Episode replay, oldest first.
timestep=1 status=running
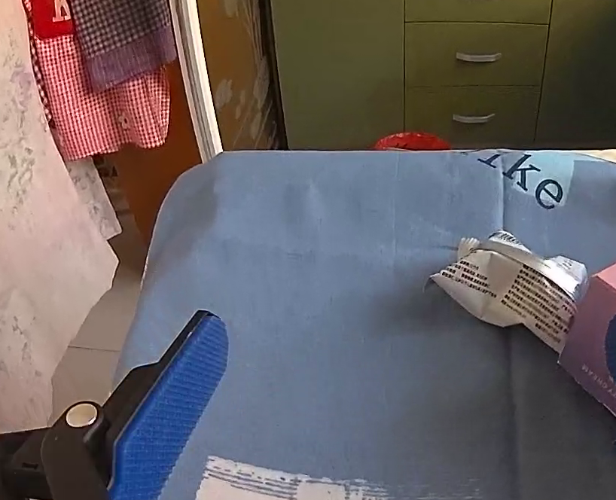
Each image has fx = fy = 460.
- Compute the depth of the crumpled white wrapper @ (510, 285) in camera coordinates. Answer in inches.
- approximately 8.2 inches
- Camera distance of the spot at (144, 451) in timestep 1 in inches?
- approximately 3.2 inches
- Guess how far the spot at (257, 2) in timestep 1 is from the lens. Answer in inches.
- approximately 47.2 inches
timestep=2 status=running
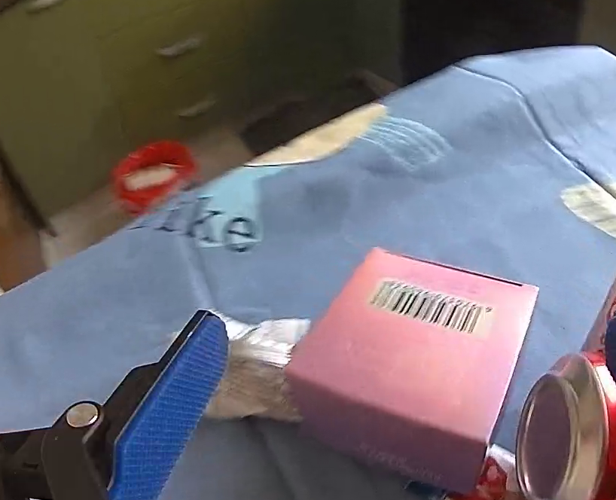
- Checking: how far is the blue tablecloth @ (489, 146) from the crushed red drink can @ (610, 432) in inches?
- approximately 10.0 inches
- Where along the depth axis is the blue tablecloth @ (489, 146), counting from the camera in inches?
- approximately 12.4 inches
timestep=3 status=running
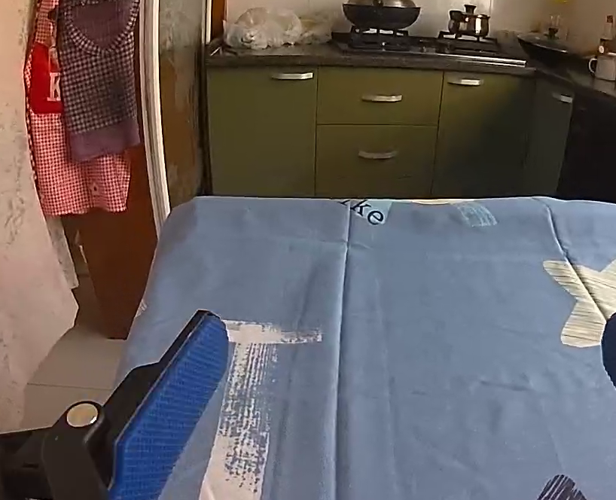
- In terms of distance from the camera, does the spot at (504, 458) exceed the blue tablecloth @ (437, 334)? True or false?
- false
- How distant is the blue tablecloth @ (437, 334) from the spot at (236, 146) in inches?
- approximately 54.7 inches
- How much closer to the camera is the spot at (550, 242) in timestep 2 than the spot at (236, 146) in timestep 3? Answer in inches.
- 55.2 inches
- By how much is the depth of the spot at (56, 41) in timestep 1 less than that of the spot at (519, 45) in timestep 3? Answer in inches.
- 41.0 inches
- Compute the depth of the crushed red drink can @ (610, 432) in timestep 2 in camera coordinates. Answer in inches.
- approximately 4.1 inches
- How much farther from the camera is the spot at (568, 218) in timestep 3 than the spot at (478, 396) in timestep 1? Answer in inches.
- 13.9 inches
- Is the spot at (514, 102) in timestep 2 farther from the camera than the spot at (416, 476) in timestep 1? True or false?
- true
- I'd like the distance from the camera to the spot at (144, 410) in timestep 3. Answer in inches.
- approximately 3.4 inches
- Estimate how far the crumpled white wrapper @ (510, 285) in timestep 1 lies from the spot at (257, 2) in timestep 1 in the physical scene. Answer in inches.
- approximately 49.2 inches
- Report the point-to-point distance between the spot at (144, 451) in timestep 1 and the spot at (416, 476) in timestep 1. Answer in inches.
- approximately 5.2 inches
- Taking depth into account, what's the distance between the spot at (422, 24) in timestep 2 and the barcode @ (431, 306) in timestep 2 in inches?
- approximately 52.4 inches
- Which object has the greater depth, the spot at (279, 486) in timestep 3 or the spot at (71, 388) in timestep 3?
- the spot at (71, 388) in timestep 3
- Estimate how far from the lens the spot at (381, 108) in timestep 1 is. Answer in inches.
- approximately 55.9 inches
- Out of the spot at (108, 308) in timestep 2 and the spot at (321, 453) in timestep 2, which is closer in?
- the spot at (321, 453) in timestep 2
